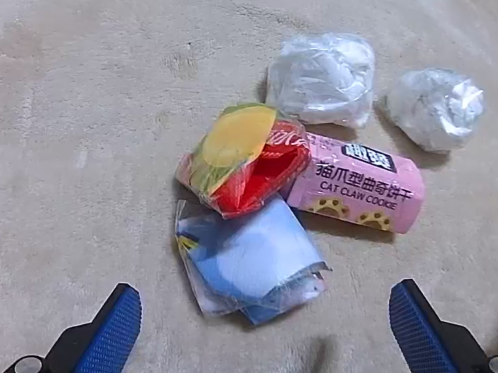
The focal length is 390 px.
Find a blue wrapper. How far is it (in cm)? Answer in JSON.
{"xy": [250, 264], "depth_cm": 13.3}
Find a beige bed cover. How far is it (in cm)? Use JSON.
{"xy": [0, 71], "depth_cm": 15.3}
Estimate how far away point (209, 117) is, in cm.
18.4
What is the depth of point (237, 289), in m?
0.132
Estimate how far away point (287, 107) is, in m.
0.188
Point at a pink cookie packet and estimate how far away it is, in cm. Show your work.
Location: (358, 187)
Endpoints: (346, 222), (366, 146)
Size in the image = sqrt((366 - 346)^2 + (222 - 146)^2) = 79 px
True size: about 3.5 cm
Depth = focal length * true size / size in the image = 390 * 3.5 / 79 = 17.3 cm
